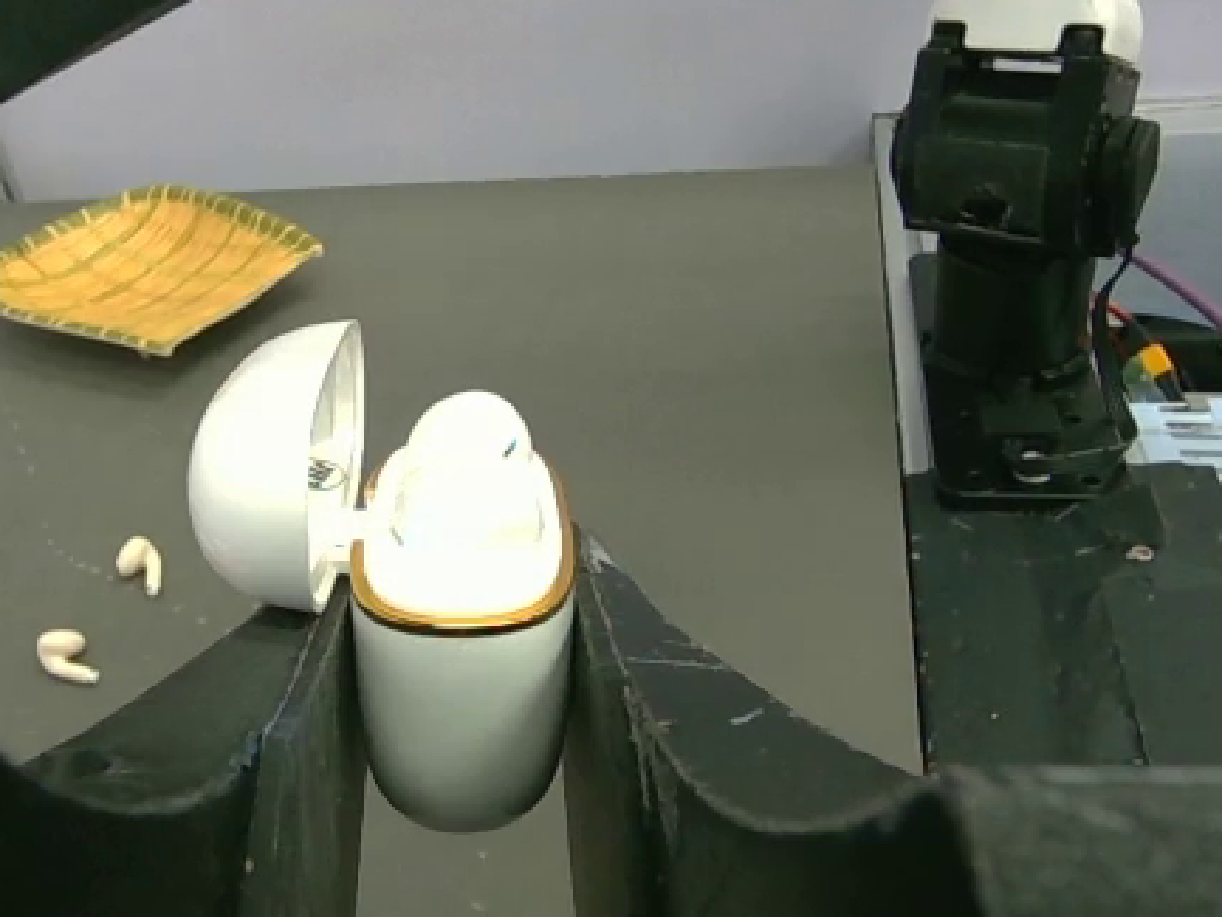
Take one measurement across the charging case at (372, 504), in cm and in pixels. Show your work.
True size ≈ 5.2 cm
Opposite edges: (258, 352), (560, 753)
Size in pixels = √((560 − 258)² + (753 − 352)²) = 502 px
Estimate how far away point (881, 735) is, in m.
0.356
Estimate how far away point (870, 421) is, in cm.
48.8
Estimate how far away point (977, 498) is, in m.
0.428
